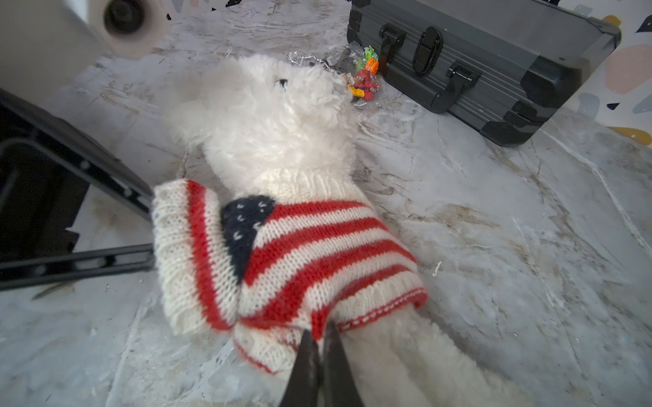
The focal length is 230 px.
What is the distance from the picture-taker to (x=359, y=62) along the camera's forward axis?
1.136 ft

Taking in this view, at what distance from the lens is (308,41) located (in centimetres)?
44.1

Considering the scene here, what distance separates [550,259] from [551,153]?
168 mm

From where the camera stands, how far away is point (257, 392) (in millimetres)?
162

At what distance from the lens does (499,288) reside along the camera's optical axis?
21.2 centimetres

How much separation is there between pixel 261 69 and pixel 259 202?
0.307 feet

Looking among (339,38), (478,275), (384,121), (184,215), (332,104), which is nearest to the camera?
(184,215)

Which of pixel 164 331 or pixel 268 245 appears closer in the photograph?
pixel 268 245

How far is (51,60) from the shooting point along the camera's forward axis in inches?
3.81

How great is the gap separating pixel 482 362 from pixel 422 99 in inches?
12.17

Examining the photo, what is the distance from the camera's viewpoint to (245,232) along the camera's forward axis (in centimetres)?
9.9

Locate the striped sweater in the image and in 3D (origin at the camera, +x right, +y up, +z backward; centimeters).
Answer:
(310, 247), at (-0.4, -1.9, -9.7)

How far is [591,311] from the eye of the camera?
20.6 centimetres

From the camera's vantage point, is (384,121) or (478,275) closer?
(478,275)

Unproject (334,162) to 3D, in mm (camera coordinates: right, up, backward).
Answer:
(8, 22, -140)

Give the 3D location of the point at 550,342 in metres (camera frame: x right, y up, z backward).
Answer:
(0.191, -0.111, -0.191)

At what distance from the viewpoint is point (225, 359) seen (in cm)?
17.1

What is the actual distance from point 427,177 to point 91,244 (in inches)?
13.86
